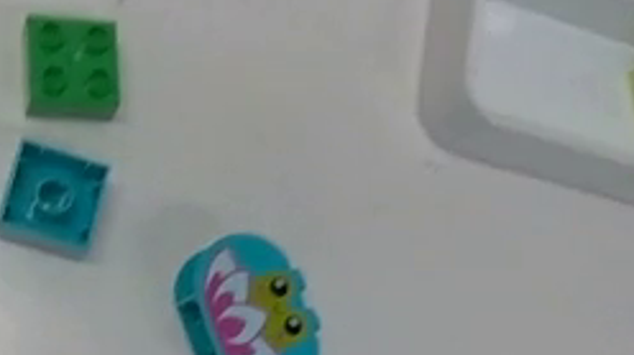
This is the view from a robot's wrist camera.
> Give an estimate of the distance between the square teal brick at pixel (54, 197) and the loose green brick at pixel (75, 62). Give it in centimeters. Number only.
4.9
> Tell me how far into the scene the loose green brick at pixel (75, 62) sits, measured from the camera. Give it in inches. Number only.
14.0
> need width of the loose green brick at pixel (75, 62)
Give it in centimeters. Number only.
3.2
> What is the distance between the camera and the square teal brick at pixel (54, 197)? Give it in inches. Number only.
13.9
